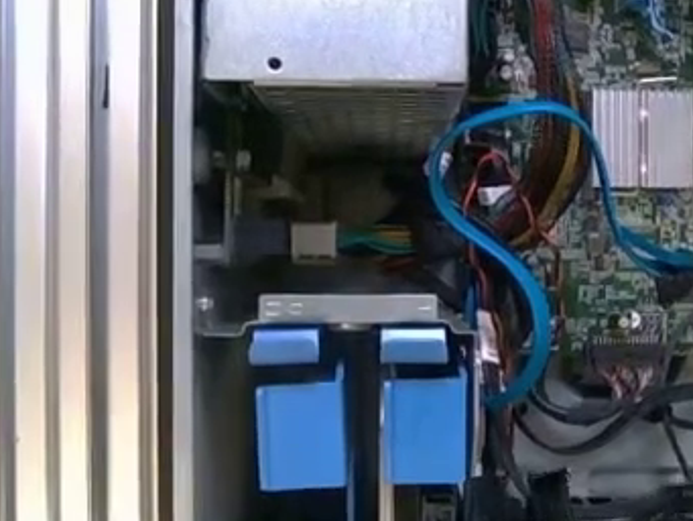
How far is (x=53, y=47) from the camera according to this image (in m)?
0.360

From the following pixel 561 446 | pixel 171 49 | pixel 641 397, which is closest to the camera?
pixel 171 49

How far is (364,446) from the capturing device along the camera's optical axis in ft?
0.690

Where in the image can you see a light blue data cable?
[511,255]

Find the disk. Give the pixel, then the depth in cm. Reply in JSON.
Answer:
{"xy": [425, 412], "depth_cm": 19.9}

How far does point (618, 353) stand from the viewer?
1.068 feet

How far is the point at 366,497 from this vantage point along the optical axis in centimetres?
21.7

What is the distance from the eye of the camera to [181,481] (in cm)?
19.1

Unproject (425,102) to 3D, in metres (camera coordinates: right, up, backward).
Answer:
(0.021, 0.041, -0.212)

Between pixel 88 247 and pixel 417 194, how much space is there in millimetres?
143

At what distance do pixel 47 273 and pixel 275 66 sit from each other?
206 millimetres

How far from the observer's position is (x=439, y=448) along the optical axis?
0.199 meters

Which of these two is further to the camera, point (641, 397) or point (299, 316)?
point (641, 397)

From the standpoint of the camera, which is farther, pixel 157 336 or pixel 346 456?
pixel 157 336

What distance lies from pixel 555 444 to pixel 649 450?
4.2cm

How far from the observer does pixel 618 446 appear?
34.2 centimetres

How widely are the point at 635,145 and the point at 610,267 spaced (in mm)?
52

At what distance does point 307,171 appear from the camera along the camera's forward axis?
309 millimetres

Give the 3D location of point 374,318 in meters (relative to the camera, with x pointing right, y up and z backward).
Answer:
(0.007, -0.014, -0.199)
